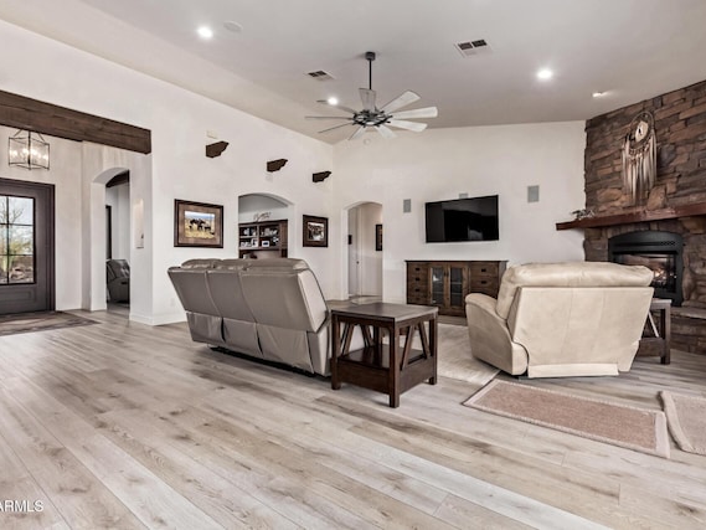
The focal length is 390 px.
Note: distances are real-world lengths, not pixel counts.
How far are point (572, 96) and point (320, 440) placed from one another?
17.8 ft

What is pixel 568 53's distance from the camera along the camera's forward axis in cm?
417

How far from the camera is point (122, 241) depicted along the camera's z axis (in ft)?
31.4

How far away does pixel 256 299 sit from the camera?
10.7 ft

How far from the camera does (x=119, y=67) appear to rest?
5337 mm

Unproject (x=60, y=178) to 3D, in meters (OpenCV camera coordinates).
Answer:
(-5.52, -1.64, 7.45)

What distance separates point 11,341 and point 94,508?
424 cm

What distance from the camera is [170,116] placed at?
19.6 ft

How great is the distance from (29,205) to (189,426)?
23.4 feet

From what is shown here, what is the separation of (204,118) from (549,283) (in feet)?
18.9

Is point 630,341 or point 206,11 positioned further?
point 206,11

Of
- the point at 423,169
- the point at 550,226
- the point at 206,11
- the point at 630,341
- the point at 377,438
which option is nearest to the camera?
the point at 377,438

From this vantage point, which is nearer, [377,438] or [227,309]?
[377,438]

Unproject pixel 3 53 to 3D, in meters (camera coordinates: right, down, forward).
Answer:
(-3.87, -2.33, 4.36)

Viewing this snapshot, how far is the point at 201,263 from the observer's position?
3.87 meters

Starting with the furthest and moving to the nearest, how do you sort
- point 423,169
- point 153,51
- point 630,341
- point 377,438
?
point 423,169, point 153,51, point 630,341, point 377,438

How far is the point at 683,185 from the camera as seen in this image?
4.77 metres

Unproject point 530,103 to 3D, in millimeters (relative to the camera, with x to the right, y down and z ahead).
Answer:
(2535, -2302, 5640)

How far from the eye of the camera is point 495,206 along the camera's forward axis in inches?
266

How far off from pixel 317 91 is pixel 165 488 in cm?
529

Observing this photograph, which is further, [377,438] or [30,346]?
[30,346]

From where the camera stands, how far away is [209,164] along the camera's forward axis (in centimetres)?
653

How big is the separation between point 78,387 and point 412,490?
2.68 metres
